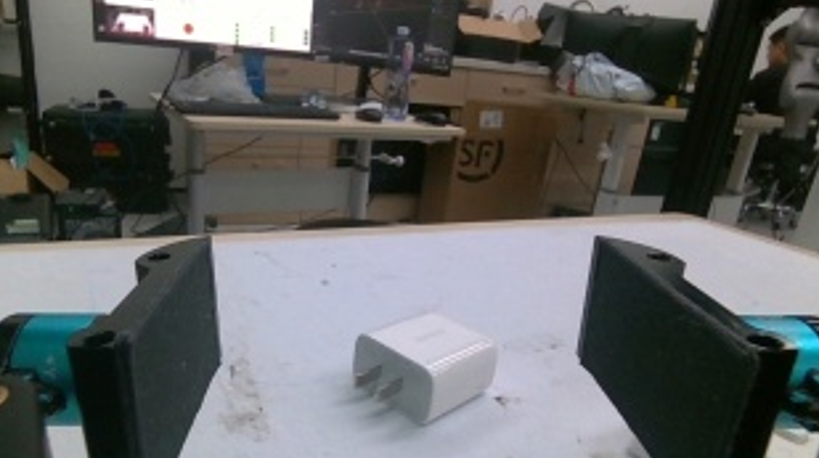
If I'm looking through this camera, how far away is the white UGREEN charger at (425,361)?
about 24cm

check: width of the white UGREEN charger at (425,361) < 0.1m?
yes

